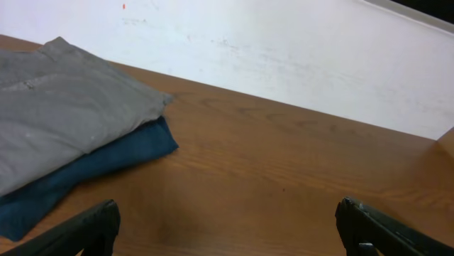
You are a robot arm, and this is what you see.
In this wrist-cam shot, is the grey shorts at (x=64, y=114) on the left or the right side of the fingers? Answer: left
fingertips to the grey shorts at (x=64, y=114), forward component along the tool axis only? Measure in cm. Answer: 22 cm
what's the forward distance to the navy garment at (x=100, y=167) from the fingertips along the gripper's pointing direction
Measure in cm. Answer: 21 cm
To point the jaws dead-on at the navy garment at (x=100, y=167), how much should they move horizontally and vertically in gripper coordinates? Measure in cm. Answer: left by 19 cm, down by 13 cm
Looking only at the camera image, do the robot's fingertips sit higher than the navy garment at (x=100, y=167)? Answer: no
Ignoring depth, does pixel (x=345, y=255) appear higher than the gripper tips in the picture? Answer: no
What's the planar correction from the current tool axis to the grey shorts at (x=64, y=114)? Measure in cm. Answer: left by 22 cm, down by 5 cm
